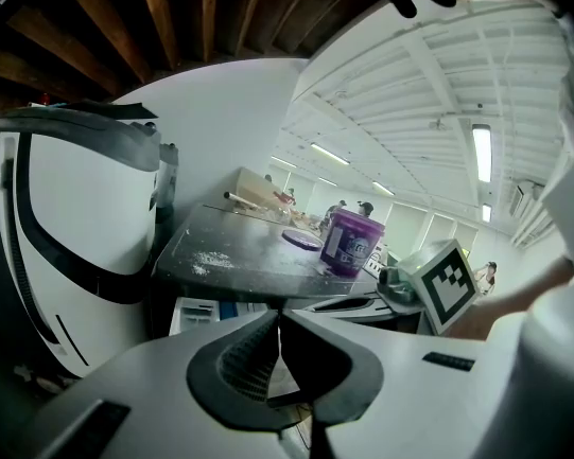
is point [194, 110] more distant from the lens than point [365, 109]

no

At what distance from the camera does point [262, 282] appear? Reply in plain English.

Relative to the camera, point [262, 282] sits at a depth of 25.8cm.

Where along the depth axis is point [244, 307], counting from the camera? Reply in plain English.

Point [244, 307] sits 25.0cm from the camera.

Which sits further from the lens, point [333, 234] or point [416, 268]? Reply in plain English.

Measured from the camera, the farther of point [416, 268] and point [333, 234] is point [333, 234].

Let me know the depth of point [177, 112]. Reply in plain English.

From the viewpoint of this photo, point [177, 112] is 101.4cm away.

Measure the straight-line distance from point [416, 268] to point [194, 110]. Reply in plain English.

The straight-line distance between point [416, 268] and point [194, 110] is 168.4cm.

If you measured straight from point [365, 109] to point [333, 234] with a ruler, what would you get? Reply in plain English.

From point [365, 109] to point [333, 234] it is 257.4cm.

